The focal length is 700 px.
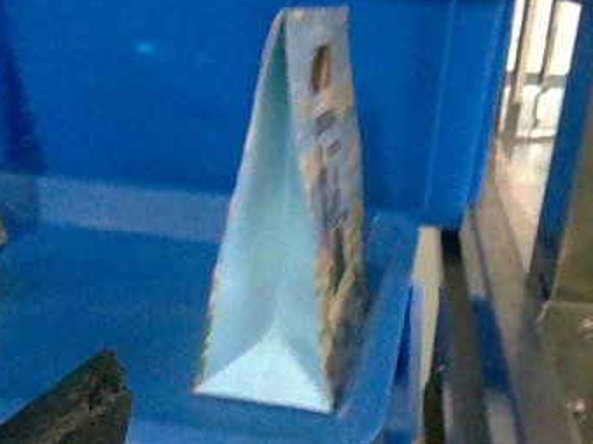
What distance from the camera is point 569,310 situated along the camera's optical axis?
1.046ft

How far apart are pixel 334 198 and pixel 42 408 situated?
23.5 cm

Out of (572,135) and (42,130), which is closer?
(572,135)

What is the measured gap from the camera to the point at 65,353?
1.076 ft

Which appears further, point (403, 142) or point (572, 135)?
point (403, 142)

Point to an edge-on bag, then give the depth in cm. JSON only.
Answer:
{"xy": [298, 222], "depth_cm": 27.2}

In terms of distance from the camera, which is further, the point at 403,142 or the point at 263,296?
the point at 403,142

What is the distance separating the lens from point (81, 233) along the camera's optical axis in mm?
462

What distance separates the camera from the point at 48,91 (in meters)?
0.473

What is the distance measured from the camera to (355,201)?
36.6cm

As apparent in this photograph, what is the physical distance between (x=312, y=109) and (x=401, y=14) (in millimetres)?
171

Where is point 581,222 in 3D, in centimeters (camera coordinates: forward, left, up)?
(30.0, -12.6, 0.0)

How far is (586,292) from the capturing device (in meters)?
0.316

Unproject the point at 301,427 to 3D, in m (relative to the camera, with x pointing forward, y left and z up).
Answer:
(0.274, -0.003, -0.080)

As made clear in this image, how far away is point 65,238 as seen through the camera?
1.489ft

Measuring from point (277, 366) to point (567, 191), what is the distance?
5.78 inches

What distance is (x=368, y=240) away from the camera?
0.425 metres

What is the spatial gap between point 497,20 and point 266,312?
0.251 m
